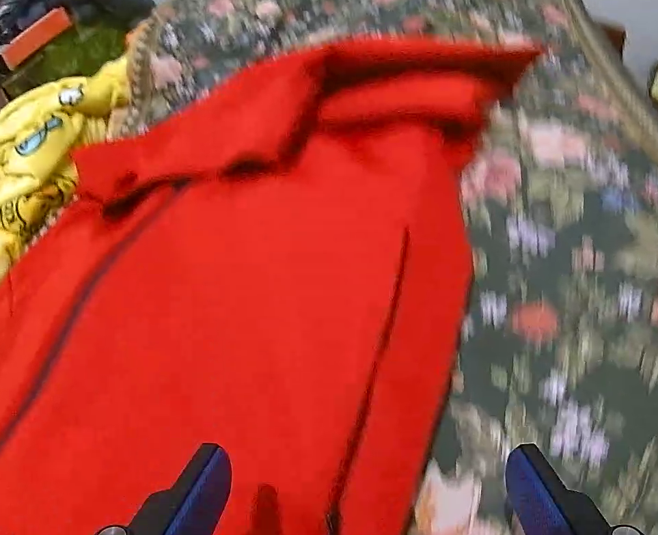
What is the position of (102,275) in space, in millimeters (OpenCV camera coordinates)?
(-143, -1, 240)

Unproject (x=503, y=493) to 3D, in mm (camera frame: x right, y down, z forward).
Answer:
(62, 79, 125)

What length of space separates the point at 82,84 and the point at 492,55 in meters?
0.578

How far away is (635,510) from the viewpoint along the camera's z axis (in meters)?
0.104

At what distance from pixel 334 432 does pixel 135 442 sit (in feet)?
0.263

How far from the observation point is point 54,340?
20.3 centimetres

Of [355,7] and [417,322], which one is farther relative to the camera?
[355,7]

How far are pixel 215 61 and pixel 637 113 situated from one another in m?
0.543

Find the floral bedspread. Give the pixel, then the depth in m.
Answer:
(618, 302), 0.168 m

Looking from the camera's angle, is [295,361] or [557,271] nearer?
[295,361]

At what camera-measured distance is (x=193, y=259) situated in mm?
224

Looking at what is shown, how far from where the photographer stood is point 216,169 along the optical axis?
0.914 feet

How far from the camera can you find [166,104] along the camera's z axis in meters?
0.563

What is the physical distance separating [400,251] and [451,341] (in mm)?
50

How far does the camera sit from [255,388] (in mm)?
154

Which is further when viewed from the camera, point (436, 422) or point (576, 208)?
point (576, 208)

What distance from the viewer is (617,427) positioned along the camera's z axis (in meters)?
0.129

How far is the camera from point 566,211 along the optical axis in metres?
0.215
